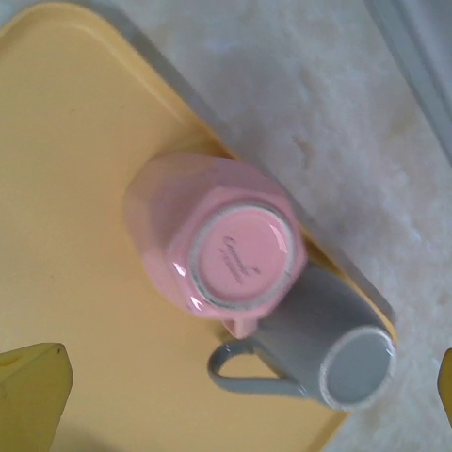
If the centre marker had to be moved to sit on the grey mug located at x=338, y=350, should the marker go left or right?
(a) left
(b) right
-> b
If the grey mug located at x=338, y=350 had been mistakenly moved to exactly where the pink faceted mug located at x=225, y=235 is, which way would it need to go back in the image, right or left?
(a) right
(b) left
-> a
